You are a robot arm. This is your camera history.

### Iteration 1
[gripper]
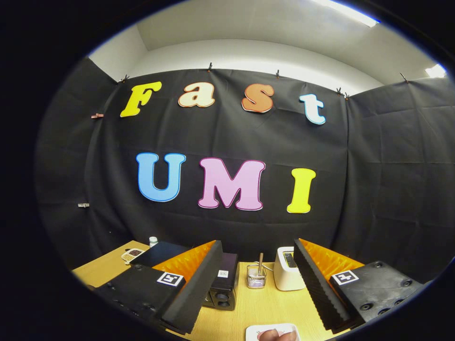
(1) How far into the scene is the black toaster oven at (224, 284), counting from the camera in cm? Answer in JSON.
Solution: {"estimate_cm": 30.5}
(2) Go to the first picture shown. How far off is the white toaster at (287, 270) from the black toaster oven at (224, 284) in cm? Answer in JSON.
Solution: {"estimate_cm": 23.7}
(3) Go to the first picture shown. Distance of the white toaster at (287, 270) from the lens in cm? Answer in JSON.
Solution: {"estimate_cm": 39.5}

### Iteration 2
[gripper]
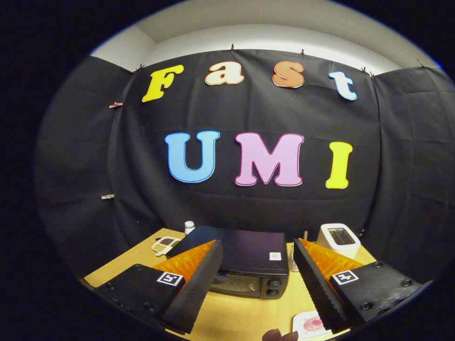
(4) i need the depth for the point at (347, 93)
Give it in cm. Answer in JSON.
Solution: {"estimate_cm": 66.5}
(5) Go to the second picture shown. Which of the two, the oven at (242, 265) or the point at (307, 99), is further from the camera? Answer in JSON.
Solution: {"estimate": "point at (307, 99)"}

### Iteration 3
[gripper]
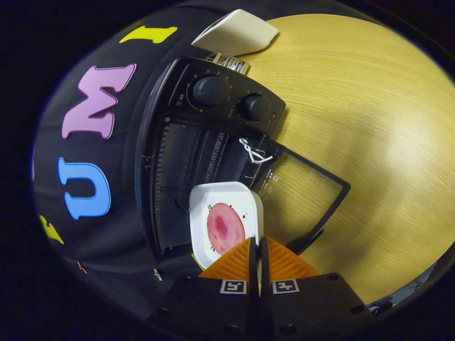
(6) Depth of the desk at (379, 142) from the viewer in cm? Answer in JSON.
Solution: {"estimate_cm": 12.0}
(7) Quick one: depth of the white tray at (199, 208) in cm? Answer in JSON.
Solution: {"estimate_cm": 24.6}

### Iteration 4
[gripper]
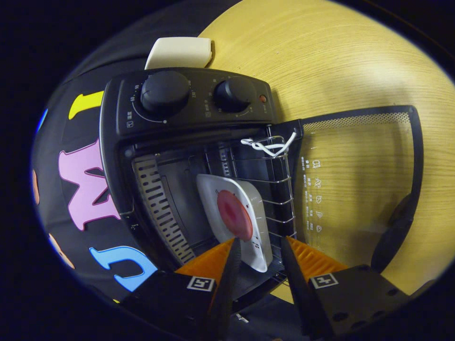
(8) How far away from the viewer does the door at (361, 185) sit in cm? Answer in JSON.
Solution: {"estimate_cm": 11.6}
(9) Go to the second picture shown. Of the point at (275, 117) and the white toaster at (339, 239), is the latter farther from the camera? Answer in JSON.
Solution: {"estimate": false}
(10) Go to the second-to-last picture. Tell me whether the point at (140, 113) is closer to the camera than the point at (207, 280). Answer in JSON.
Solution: {"estimate": false}

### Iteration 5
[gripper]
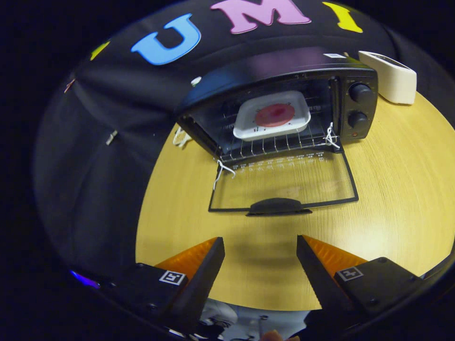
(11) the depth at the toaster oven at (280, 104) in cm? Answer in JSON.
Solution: {"estimate_cm": 30.5}
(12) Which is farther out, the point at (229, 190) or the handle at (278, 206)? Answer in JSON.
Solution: {"estimate": "point at (229, 190)"}
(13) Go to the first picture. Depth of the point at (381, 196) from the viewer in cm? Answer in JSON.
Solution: {"estimate_cm": 53.0}

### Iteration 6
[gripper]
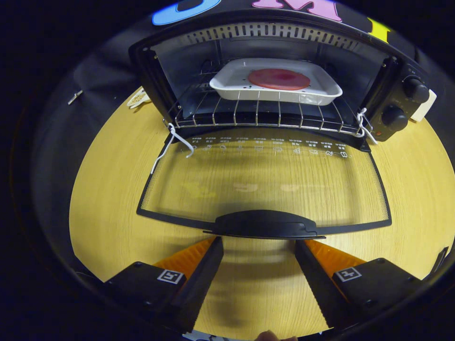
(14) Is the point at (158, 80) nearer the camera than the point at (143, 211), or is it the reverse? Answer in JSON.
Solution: {"estimate": "point at (158, 80)"}
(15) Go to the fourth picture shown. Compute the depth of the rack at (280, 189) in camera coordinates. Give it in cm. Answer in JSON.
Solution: {"estimate_cm": 15.9}
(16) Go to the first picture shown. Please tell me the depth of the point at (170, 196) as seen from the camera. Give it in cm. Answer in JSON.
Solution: {"estimate_cm": 86.2}
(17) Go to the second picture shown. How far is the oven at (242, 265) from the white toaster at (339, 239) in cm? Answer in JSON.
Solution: {"estimate_cm": 37.3}
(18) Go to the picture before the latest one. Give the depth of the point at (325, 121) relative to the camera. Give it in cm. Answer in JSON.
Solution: {"estimate_cm": 23.9}
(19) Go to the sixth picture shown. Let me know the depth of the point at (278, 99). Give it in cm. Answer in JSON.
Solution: {"estimate_cm": 15.2}
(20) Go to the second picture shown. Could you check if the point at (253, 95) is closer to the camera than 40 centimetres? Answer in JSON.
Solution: {"estimate": false}
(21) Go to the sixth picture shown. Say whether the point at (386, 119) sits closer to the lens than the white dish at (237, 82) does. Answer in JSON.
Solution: {"estimate": true}
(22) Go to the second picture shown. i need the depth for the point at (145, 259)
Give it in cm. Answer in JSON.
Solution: {"estimate_cm": 52.2}
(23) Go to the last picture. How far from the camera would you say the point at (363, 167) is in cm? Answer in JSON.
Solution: {"estimate_cm": 15.4}
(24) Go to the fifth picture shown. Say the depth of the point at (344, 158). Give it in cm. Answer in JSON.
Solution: {"estimate_cm": 23.3}
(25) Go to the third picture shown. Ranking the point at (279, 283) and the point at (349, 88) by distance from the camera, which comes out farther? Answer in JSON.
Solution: {"estimate": "point at (349, 88)"}
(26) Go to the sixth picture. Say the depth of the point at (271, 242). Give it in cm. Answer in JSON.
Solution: {"estimate_cm": 13.9}
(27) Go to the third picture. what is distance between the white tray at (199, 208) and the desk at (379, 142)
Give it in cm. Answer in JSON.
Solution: {"estimate_cm": 28.9}
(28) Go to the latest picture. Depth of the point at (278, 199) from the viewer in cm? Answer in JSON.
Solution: {"estimate_cm": 16.1}
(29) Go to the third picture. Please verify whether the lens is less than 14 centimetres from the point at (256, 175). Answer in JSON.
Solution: {"estimate": false}
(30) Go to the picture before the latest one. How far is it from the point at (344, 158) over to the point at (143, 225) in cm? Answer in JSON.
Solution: {"estimate_cm": 66.0}
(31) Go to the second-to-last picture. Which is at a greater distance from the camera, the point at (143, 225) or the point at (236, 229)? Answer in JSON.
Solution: {"estimate": "point at (143, 225)"}
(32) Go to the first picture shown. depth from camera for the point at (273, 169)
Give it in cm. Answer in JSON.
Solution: {"estimate_cm": 84.9}
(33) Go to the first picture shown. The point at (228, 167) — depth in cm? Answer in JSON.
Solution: {"estimate_cm": 86.0}
